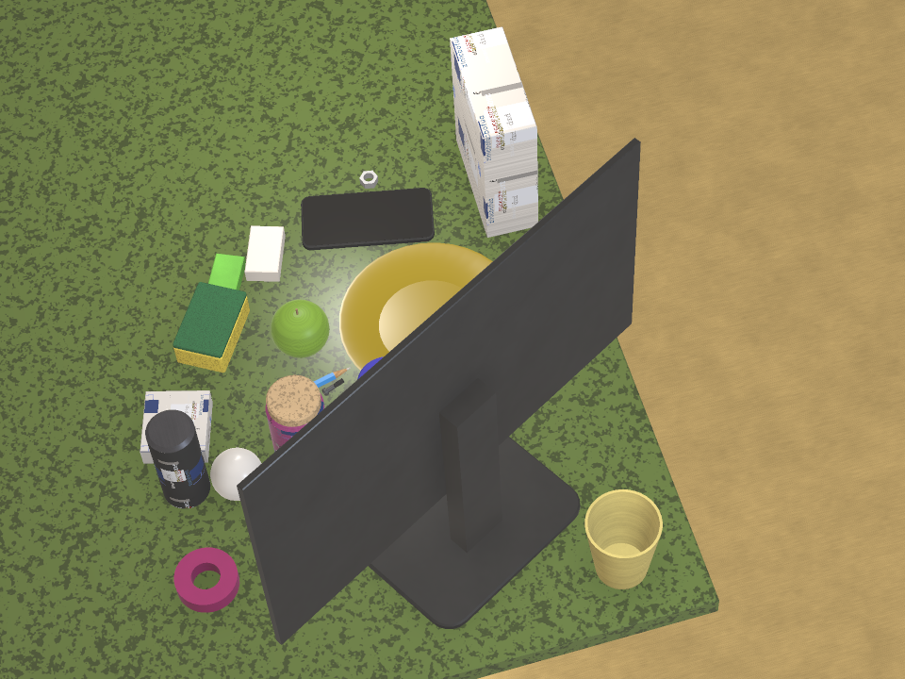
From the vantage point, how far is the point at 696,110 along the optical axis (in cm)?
370.2

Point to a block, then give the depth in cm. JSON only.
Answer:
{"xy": [227, 271], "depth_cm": 259.8}

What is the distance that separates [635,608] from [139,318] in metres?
0.684

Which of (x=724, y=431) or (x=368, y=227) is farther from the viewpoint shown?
(x=724, y=431)

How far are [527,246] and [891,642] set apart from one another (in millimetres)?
1314

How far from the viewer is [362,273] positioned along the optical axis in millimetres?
2591

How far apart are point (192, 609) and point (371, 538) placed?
0.257m

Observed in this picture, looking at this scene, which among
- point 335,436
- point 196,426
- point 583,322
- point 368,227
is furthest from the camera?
point 368,227

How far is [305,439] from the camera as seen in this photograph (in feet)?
6.548

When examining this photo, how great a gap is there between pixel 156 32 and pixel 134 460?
0.628 meters

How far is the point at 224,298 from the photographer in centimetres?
255.2

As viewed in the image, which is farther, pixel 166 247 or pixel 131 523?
pixel 166 247

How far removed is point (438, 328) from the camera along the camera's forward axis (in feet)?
6.772

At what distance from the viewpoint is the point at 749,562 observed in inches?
127.84

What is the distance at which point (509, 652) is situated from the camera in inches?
92.17

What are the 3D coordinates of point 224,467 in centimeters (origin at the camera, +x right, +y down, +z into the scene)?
(-24.9, 14.0, 241.2)

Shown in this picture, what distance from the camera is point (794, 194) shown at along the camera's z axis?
3.600 meters

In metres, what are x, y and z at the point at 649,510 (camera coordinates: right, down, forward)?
(0.207, 0.181, 2.330)
